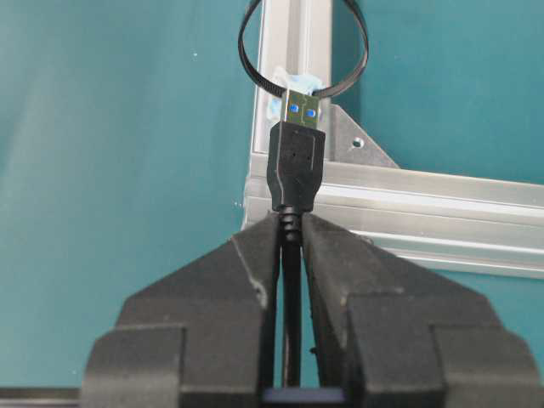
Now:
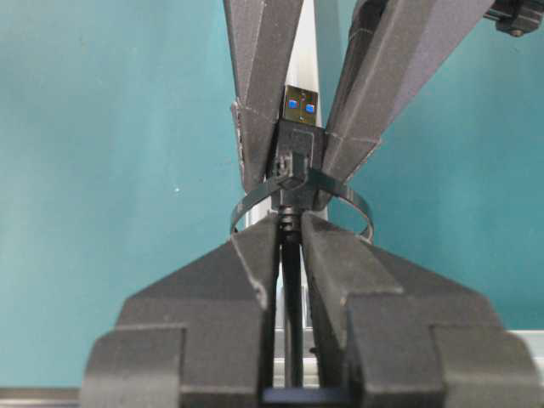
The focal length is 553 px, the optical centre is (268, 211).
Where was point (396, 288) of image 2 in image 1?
on the gripper
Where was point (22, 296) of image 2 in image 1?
[50, 127]
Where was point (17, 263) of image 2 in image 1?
[48, 100]
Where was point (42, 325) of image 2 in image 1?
[66, 152]
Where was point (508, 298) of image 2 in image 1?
[500, 175]
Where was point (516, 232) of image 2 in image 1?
[513, 120]
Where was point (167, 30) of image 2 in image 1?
out of view
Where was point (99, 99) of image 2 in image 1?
out of view
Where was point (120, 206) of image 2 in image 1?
[144, 64]
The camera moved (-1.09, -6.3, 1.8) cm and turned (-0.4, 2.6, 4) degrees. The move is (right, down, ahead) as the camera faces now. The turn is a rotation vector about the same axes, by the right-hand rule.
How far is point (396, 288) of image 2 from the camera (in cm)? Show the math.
Same point in image 1: it moves with the camera, so can't triangulate
Depth ≈ 8.8 cm
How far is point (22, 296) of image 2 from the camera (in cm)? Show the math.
Same point in image 1: (50, 127)
Lens distortion: small
With the camera's turn undone = (50, 127) rotated by (0.4, -2.6, -4) degrees = (15, 138)
Shift in y = 138 - 296 = -158 px
Pixels from centre = 138 - 211 = -73 px
Depth = (focal length × move down - pixels from centre × move ahead) / shift = (553 × (-6.3) - (-73) × 1.8) / (-158) = (-3483.9 - (-131.4)) / (-158) = -3352.5 / (-158) = 21.2 cm
